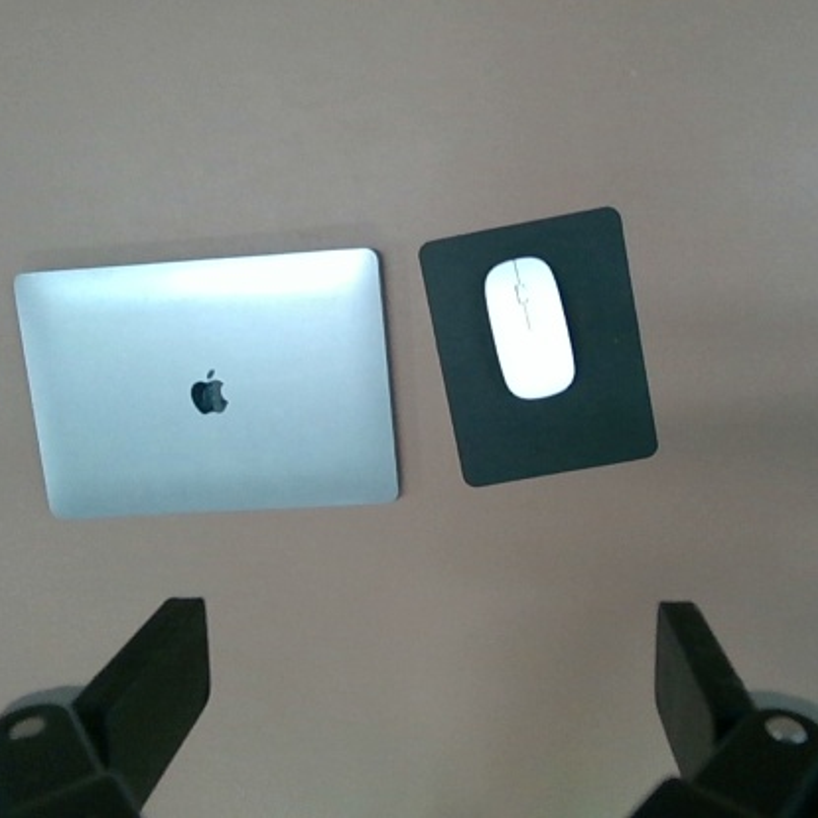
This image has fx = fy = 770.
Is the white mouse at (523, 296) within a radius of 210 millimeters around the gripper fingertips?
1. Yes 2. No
2. No
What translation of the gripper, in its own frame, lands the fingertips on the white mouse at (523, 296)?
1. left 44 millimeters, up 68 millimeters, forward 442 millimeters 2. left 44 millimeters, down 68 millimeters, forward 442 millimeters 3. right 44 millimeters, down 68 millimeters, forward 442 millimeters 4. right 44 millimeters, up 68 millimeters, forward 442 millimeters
4. right 44 millimeters, up 68 millimeters, forward 442 millimeters
